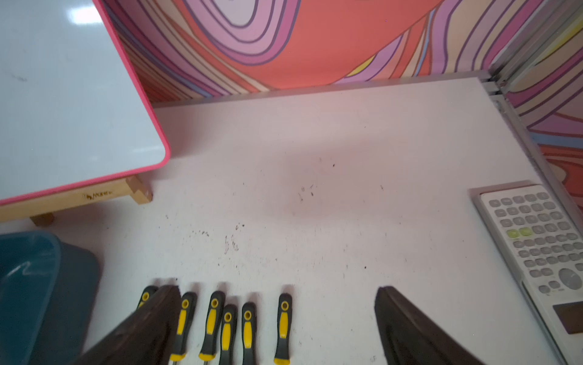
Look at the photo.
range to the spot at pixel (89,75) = 21.6 centimetres
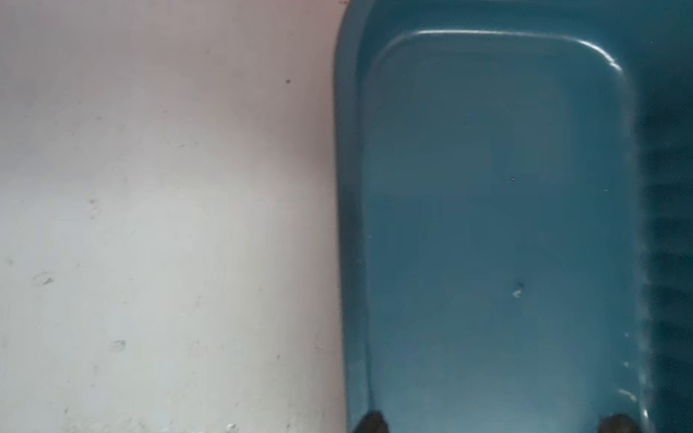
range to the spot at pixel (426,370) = 20.7 centimetres
